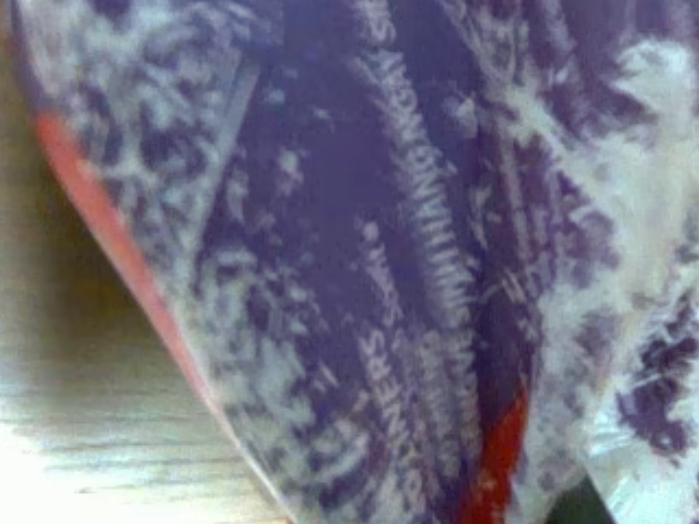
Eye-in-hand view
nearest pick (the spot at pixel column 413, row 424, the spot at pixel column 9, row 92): spot at pixel column 413, row 424
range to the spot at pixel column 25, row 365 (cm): 12
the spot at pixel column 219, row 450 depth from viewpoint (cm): 13
